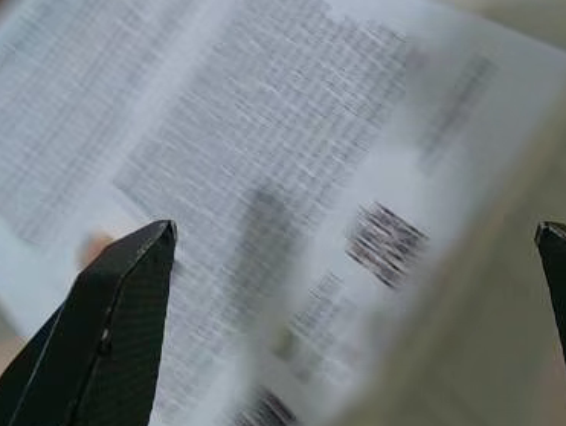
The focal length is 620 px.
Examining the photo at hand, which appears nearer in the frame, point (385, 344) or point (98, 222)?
point (385, 344)

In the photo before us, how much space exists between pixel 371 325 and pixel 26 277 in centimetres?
11.5

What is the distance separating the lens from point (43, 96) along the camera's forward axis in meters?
0.227

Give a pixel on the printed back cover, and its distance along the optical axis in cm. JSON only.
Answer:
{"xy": [217, 179], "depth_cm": 18.5}

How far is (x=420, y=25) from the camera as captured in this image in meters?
0.171

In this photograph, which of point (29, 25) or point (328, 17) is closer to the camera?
point (328, 17)

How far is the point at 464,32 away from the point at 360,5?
3.4 cm

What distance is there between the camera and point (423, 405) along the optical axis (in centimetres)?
14.5

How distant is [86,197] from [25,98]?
5.5cm

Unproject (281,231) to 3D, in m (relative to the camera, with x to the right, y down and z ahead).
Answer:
(0.000, 0.005, 0.169)

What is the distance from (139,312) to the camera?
3.56 inches

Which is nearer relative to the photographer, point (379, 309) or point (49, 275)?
point (379, 309)

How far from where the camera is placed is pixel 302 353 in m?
0.155

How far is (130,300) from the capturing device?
0.285ft

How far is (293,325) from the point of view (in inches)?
6.24

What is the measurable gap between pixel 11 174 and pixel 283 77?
0.343 ft

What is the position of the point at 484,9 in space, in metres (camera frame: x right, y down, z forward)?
(0.057, -0.057, 0.168)

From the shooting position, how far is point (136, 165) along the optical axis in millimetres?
200
